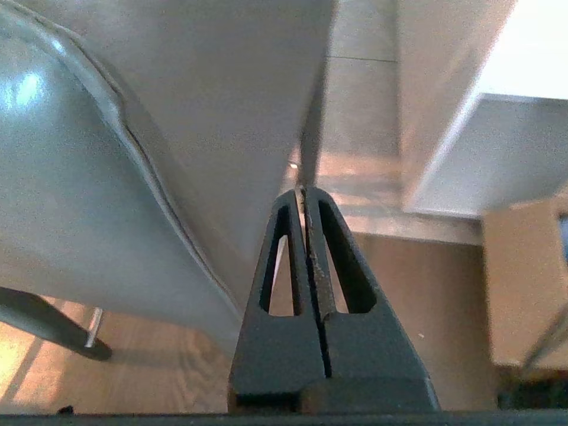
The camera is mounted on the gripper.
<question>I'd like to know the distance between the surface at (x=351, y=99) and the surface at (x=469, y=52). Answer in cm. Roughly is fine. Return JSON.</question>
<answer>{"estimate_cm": 60}</answer>
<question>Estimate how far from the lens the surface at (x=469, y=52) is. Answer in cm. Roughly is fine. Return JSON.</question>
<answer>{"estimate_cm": 53}</answer>
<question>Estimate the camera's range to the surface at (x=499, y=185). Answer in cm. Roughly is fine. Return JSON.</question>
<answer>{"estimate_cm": 70}</answer>
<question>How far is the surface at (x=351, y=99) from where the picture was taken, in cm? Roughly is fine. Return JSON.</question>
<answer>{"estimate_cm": 112}</answer>
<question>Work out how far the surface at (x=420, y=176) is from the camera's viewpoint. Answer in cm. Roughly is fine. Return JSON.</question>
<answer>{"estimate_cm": 70}</answer>
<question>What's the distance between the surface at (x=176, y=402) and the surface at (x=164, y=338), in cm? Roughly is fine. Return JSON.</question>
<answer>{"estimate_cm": 13}</answer>
